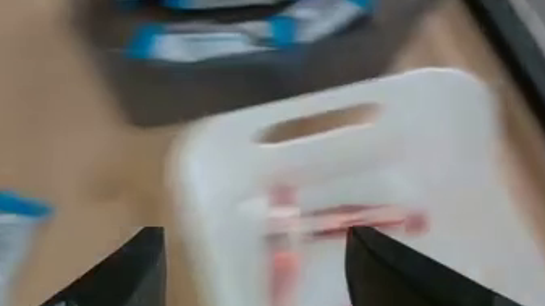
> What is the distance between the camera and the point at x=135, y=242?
about 0.093 metres
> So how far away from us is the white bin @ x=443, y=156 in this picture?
about 0.261 metres
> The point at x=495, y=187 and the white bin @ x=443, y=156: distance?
about 0.032 metres
